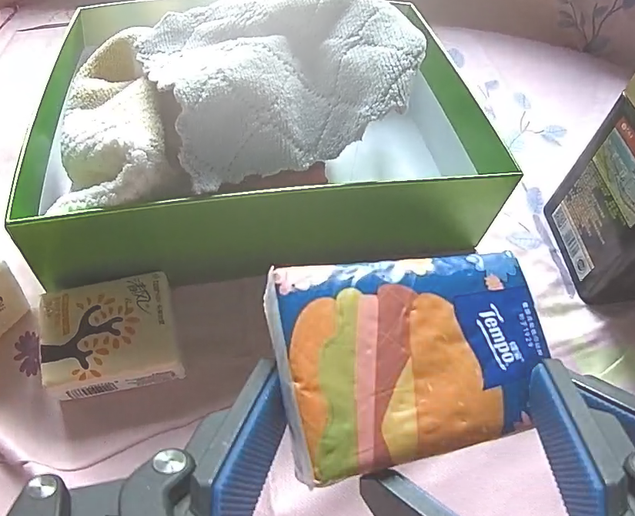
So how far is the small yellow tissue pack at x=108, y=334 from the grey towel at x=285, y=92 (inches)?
roughly 5.6 inches
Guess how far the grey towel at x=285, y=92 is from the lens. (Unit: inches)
roughly 8.5 inches
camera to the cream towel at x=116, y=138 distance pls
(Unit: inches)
roughly 7.6 inches
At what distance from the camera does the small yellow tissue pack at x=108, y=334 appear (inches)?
roughly 8.2 inches
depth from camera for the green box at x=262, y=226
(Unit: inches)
roughly 9.0 inches
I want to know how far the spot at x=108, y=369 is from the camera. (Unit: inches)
roughly 7.9 inches
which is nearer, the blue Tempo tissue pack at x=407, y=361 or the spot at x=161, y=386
the blue Tempo tissue pack at x=407, y=361
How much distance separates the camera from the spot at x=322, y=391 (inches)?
roughly 3.9 inches
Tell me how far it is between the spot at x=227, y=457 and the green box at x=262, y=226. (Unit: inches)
roughly 6.1 inches
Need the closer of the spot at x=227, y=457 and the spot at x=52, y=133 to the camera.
the spot at x=227, y=457
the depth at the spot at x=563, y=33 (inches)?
roughly 20.5 inches
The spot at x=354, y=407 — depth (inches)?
roughly 3.9 inches
